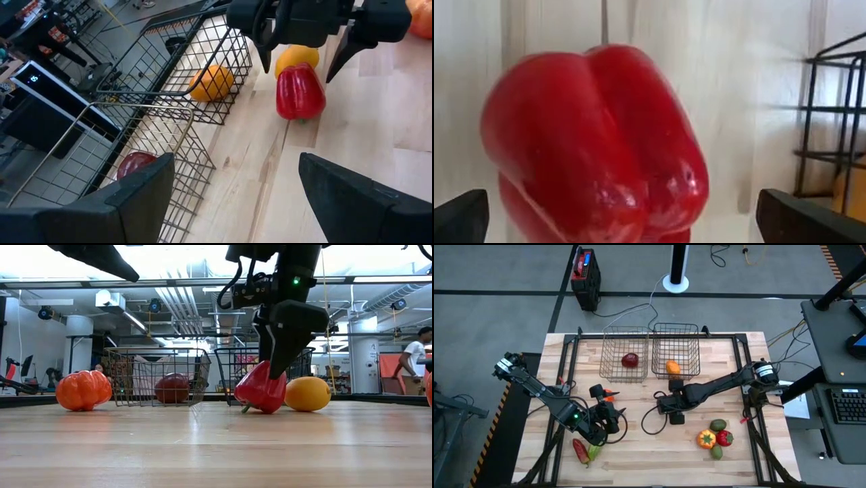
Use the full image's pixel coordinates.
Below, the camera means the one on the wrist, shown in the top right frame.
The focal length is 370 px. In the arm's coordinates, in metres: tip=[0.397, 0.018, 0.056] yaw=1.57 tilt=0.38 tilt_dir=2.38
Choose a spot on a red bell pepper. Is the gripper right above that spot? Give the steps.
Red bell pepper: pixel (597, 166)
Spot straight below the gripper: (633, 209)
Error right in the image: about -0.015 m
Error up in the image: about 0.015 m
Image right, in the arm's axes = (cos(yaw), sin(yaw)) = (cos(1.57), sin(1.57)) = (0.001, 1.000)
Image up, in the arm's axes = (-sin(yaw), cos(yaw)) = (-1.000, 0.001)
Move = error right * image right + error up * image up = -0.015 * (0.001, 1.000) + 0.015 * (-1.000, 0.001) = (-0.015, -0.015) m
Target = tip + move = (0.397, 0.018) + (-0.015, -0.015) = (0.382, 0.003) m
Length of the move = sqrt((-0.015)^2 + (-0.015)^2) = 0.021 m
Lined up (within 0.02 m)? 0.021 >= 0.02, so no
